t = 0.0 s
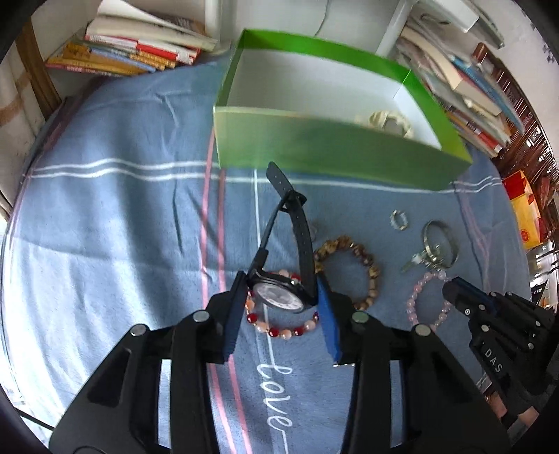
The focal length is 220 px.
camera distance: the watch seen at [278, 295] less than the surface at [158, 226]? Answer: Yes.
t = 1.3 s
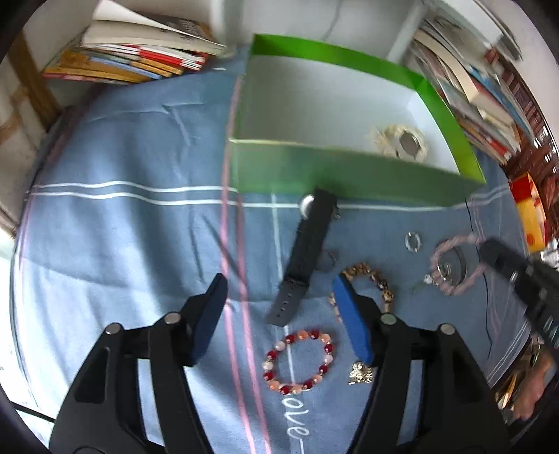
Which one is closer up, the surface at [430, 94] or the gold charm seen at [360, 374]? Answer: The gold charm seen at [360, 374].
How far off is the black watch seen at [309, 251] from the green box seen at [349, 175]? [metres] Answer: About 0.069 m.
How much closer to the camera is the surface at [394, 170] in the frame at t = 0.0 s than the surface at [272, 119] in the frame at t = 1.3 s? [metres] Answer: 0.032 m.
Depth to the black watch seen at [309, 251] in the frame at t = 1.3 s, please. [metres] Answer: About 0.149 m.
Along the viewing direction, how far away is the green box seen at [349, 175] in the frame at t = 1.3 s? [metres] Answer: About 0.163 m.
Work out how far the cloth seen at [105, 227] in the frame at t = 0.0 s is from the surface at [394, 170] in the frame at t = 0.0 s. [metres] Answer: About 0.288 m.
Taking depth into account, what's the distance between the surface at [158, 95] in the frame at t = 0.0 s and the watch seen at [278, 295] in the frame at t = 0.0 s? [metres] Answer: About 0.290 m.
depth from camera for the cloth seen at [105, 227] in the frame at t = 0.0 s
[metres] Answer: About 0.150 m.
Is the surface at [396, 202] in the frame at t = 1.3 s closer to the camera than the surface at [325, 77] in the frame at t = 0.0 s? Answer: Yes.
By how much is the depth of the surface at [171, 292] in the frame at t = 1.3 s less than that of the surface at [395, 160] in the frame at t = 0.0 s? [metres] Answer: 0.025 m.
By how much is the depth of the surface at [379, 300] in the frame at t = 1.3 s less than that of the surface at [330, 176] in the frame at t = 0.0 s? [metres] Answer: 0.035 m.
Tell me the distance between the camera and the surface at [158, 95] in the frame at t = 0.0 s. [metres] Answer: About 0.221 m.
